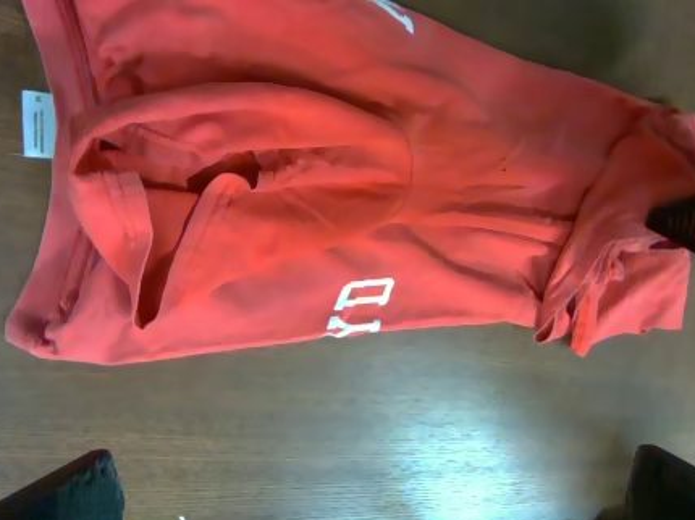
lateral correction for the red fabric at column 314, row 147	left
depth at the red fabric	30 cm
